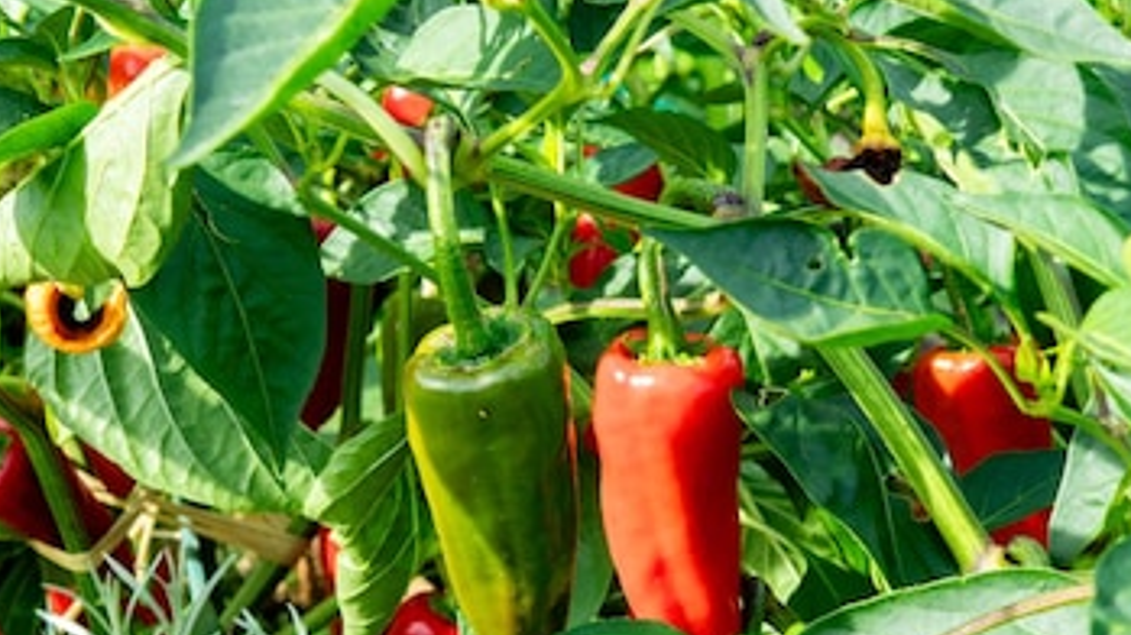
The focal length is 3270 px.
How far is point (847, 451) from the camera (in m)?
0.87
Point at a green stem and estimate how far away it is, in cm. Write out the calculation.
Position in the image: (452, 247)
Edges: (432, 118), (468, 361)
Apparent size = √((468 - 432)² + (361 - 118)²) = 246 px
Physical size ≈ 6.2 cm
Distance = focal length × physical size / apparent size = 3270 × 6.2 / 246 = 82.4 cm
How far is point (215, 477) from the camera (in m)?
0.95
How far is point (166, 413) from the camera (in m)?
0.95
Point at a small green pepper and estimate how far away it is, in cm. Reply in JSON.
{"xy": [494, 448], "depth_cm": 84.3}
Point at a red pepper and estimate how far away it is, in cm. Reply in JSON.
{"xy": [672, 494], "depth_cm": 86.5}
